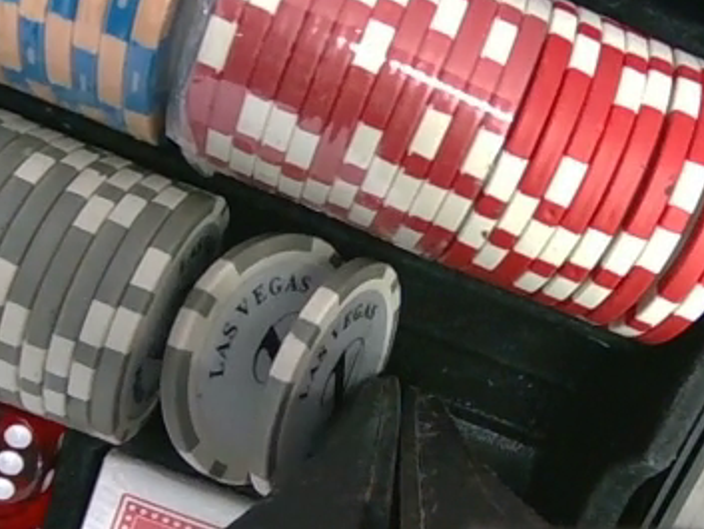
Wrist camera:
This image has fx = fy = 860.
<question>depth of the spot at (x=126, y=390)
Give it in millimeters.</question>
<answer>117 mm</answer>
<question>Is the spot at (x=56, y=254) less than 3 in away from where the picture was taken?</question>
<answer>no</answer>
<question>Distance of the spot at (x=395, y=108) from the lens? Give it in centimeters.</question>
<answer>10.2 cm</answer>
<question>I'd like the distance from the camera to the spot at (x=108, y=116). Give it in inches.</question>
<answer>4.5 in</answer>
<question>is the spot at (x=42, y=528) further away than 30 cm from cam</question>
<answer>no</answer>
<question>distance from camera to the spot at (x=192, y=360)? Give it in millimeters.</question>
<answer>115 mm</answer>
